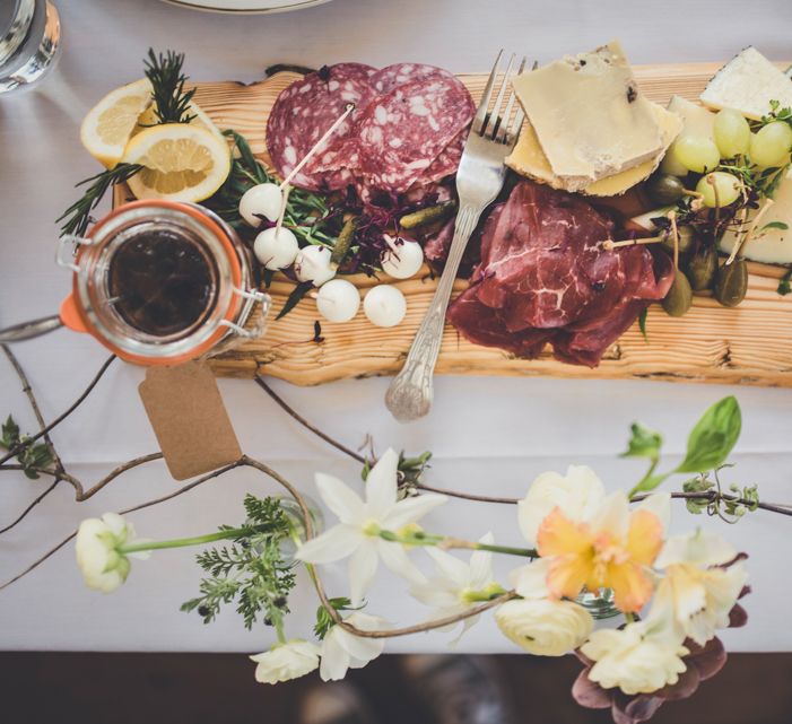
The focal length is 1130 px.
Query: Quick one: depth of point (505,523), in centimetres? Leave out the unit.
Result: 63.6
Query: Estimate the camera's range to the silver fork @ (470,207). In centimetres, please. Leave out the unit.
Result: 58.3
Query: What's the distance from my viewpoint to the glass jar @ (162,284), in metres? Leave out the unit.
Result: 0.529
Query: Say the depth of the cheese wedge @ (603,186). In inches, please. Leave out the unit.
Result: 22.6
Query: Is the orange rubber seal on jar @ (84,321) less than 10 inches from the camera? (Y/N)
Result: N
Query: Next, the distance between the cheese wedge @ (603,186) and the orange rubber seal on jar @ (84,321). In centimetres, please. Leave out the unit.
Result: 26.5
